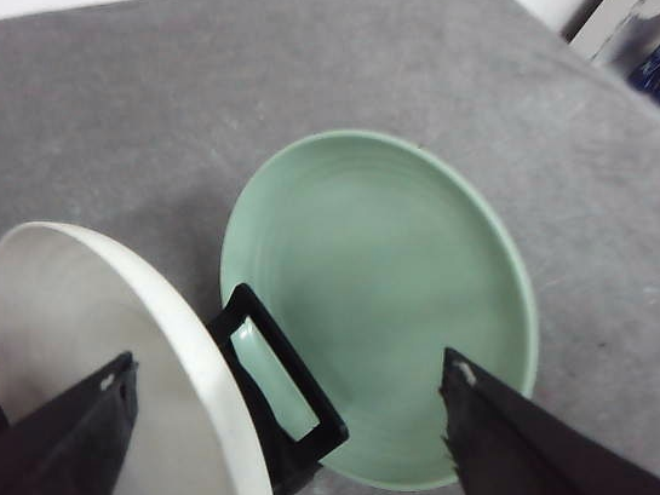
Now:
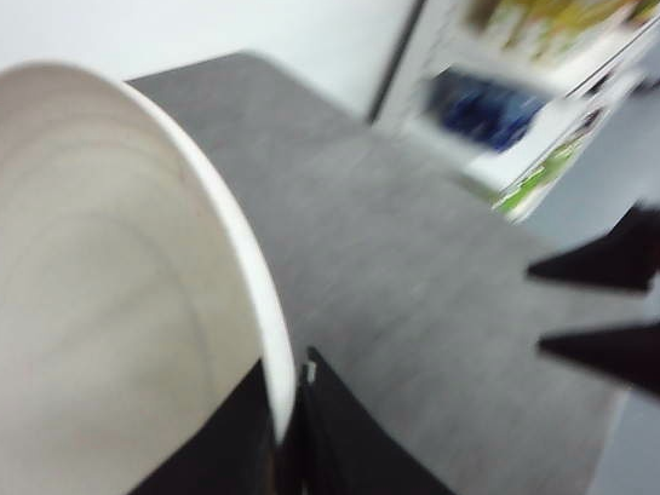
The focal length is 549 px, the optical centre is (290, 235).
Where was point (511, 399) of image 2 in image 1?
out of view
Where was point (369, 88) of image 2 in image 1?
[557, 22]
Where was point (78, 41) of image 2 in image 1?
out of view
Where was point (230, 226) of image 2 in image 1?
moved
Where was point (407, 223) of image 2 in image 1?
[637, 201]
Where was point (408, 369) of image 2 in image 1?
[637, 395]
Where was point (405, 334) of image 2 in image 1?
[633, 348]
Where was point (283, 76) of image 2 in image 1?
out of view
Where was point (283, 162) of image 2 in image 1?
[491, 99]
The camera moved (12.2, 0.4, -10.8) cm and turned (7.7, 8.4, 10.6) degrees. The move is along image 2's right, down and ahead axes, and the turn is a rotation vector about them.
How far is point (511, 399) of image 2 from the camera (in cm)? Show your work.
Same point in image 1: out of view, so can't triangulate
Depth by eye ≈ 60.2 cm
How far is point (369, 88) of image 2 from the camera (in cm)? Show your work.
Same point in image 1: (557, 22)
Lens distortion: small
Without the rotation = (557, 22) rotated by (-7.7, -8.4, -10.6) degrees = (422, 78)
Parallax in x = 422 - 369 = 53 px
Pixels from centre = 422 - 290 = 132 px
Depth = (focal length · move right - pixels from centre · move ahead) / parallax = (549 · 12.2 - 132 · (-10.8)) / 53 = (6697.8 - (-1425.6)) / 53 = 8123.4 / 53 = 153.3 cm
